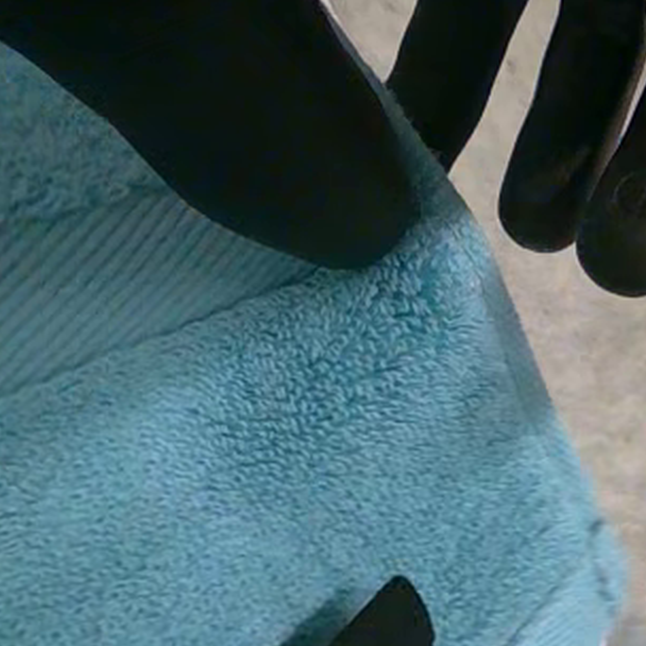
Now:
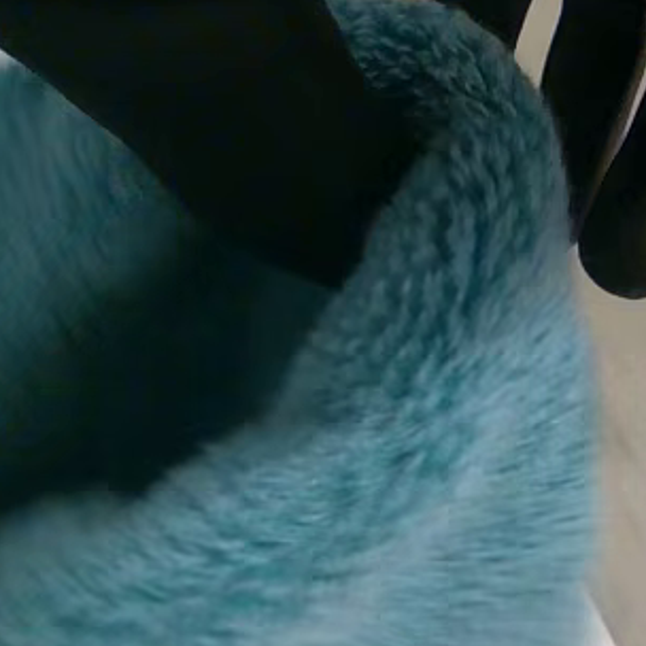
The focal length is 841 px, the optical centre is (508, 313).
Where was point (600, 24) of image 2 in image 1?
moved
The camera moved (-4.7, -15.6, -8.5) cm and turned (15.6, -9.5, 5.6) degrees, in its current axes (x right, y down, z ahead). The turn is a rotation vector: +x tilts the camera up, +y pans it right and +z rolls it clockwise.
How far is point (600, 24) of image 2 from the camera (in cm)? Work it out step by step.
In image 1: it moved, so can't triangulate
Depth by eye ≈ 14.5 cm
